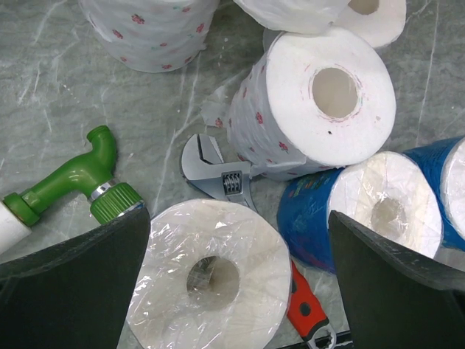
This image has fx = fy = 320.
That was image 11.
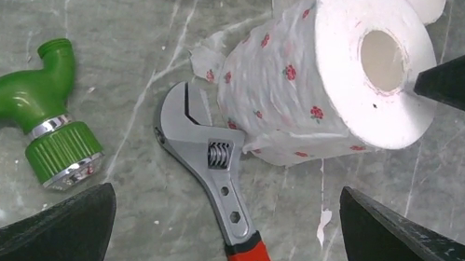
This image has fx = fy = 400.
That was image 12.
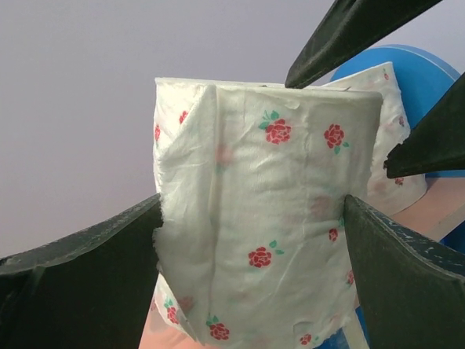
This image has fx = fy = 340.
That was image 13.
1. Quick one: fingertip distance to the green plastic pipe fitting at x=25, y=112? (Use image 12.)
5.5 inches
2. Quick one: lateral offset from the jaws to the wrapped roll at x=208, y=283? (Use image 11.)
left 0.8 inches
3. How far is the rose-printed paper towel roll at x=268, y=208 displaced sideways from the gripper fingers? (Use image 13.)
right 0.2 inches
